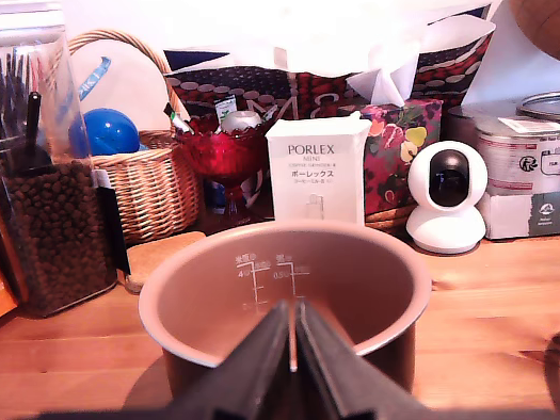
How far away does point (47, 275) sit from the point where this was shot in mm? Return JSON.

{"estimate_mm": 402}

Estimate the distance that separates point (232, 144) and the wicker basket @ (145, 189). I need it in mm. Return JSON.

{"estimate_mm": 100}

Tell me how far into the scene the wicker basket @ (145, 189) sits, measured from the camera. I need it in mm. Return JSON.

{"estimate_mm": 493}

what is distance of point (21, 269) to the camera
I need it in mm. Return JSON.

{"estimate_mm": 395}

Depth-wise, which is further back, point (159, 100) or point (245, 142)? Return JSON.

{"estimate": "point (159, 100)"}

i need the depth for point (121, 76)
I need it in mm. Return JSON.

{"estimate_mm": 681}

